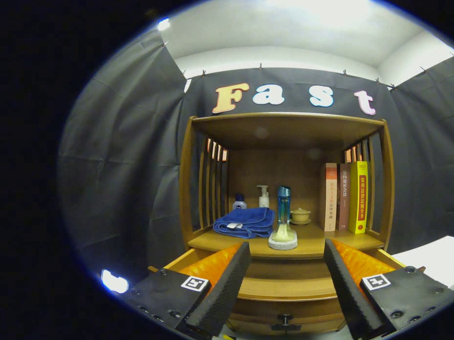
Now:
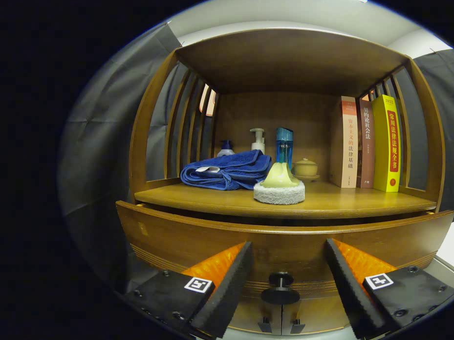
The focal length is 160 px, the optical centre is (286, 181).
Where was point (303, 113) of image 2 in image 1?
[298, 169]
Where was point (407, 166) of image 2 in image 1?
[371, 215]
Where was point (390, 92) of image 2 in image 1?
[365, 153]
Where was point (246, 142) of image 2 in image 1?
[254, 194]
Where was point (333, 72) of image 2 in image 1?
[320, 139]
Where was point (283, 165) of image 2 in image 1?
[284, 226]
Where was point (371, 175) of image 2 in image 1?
[347, 221]
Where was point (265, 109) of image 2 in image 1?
[267, 166]
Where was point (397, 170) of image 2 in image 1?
[363, 218]
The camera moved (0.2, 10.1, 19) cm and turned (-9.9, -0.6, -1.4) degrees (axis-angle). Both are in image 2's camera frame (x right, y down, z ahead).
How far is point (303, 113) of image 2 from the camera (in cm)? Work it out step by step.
In image 1: (298, 169)
Lens distortion: too large to triangulate
Depth: about 55.0 cm
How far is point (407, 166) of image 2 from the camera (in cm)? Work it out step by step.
In image 1: (371, 215)
Lens distortion: too large to triangulate
Depth: about 29.7 cm
